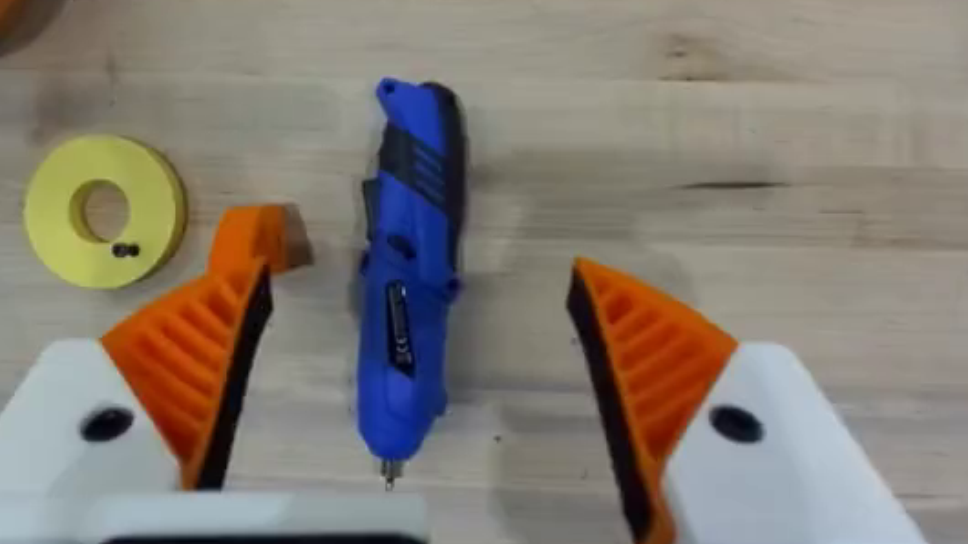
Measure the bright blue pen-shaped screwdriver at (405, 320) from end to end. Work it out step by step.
Physical span ≈ 21.5 cm
Edge pixels: (396, 477), (421, 84)
Span in the image = √((421 − 396)² + (477 − 84)²) = 394 px
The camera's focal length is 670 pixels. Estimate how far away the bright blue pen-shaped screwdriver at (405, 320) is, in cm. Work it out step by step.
Depth = focal length × physical span ÷ span in the image = 670 × 21.5 ÷ 394 = 36.6 cm
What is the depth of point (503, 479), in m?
0.389
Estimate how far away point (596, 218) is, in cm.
38.1
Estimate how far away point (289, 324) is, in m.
0.393
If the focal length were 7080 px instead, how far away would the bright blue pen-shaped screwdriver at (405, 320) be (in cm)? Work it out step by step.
Depth = focal length × physical span ÷ span in the image = 7080 × 21.5 ÷ 394 = 386.3 cm
